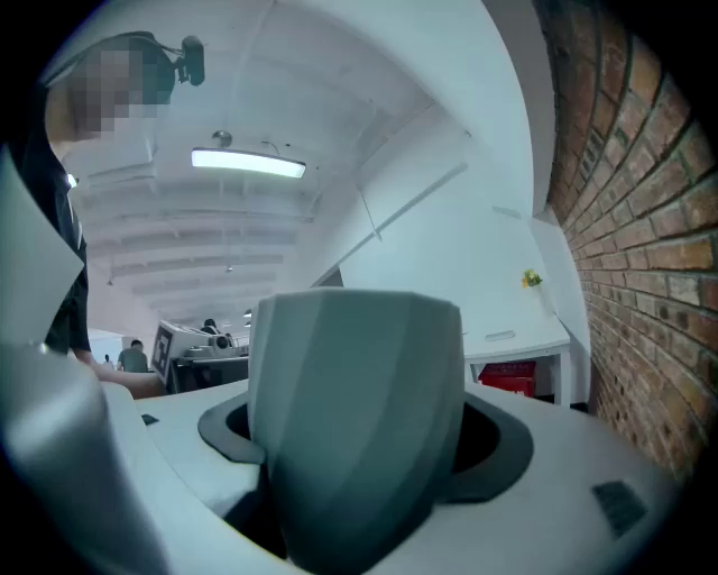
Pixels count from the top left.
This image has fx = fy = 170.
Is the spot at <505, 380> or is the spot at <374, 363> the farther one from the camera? The spot at <505, 380>, it's more distant.
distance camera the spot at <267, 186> The spot at <267, 186> sits about 230 cm away.
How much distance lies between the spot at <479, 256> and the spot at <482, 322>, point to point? roughly 56 cm
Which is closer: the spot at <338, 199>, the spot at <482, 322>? The spot at <482, 322> is nearer.
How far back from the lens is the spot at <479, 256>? Depth: 121 cm.
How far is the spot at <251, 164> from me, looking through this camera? Maybe 129 cm.
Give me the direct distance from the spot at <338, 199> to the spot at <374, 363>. About 289 cm.
